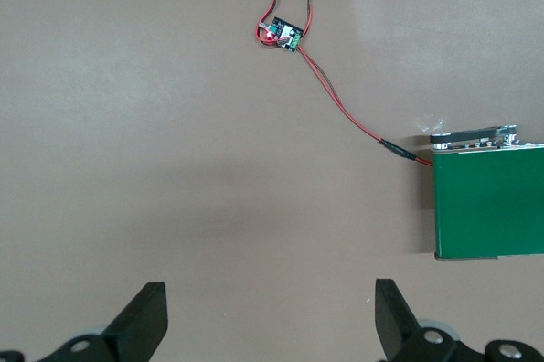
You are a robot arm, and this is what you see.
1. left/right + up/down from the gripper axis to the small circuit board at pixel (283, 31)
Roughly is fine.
left 0.01 metres / up 0.21 metres
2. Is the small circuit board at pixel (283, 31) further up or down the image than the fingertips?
up
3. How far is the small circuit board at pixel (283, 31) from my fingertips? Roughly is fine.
0.43 metres
